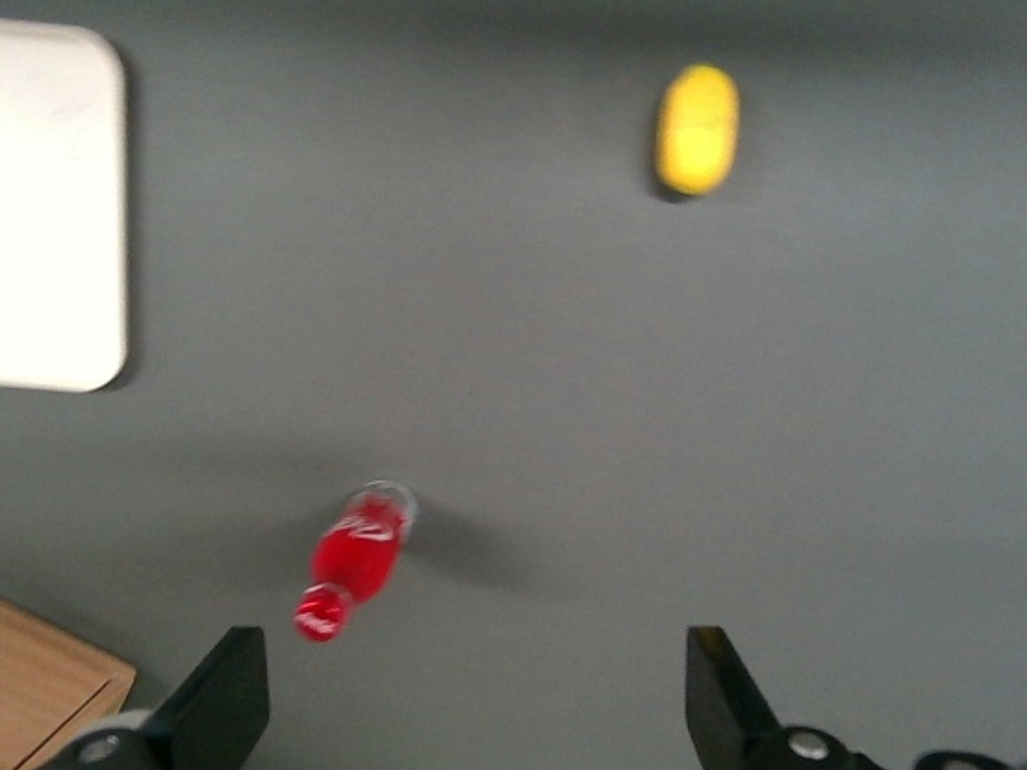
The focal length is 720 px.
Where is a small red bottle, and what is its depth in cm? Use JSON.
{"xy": [358, 551], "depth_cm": 46.9}
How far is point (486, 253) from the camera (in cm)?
55.6
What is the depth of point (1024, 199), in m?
0.548
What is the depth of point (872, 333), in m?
0.567
